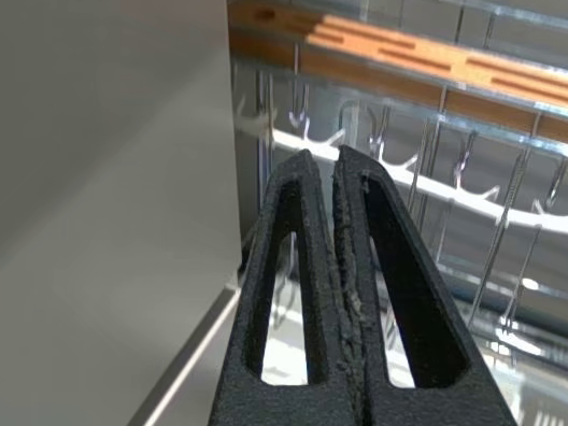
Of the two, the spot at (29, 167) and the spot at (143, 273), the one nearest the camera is the spot at (29, 167).
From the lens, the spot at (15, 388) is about 34.8 cm away.
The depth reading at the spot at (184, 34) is 38.4 cm.
